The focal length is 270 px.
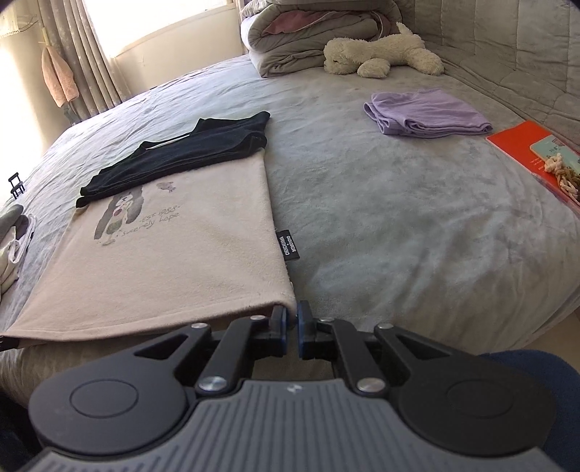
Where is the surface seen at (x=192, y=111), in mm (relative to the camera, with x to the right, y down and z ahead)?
(-275, -356, 646)

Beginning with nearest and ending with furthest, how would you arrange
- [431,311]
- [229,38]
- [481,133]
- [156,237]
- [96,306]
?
1. [431,311]
2. [96,306]
3. [156,237]
4. [481,133]
5. [229,38]

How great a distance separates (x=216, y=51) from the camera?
2042mm

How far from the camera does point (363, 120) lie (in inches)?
16.02

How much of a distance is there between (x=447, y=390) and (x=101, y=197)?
54.1 cm

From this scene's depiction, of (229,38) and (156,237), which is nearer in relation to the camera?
(156,237)

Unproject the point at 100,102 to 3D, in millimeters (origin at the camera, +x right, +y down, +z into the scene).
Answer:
(-1945, -1395, 1944)

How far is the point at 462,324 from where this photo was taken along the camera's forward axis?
163 mm

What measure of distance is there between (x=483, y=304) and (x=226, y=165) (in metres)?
0.357

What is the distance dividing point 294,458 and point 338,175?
299 mm

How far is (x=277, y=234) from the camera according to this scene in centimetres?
25.4

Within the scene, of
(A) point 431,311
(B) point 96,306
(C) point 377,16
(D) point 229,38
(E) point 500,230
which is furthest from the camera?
(D) point 229,38

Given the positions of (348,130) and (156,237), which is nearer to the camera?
(156,237)

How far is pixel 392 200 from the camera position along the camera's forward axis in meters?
0.261

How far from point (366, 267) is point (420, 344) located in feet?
0.457

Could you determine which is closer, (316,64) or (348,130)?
(348,130)

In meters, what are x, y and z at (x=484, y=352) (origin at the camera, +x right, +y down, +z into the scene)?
(0.141, 0.082, 0.148)

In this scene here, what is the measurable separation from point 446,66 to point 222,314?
73.4cm

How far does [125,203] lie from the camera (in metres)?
0.368

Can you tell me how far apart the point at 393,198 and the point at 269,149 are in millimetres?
208

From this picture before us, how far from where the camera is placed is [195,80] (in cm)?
105.0

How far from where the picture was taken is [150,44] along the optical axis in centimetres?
181.1

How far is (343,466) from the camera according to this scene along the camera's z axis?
0.034 metres
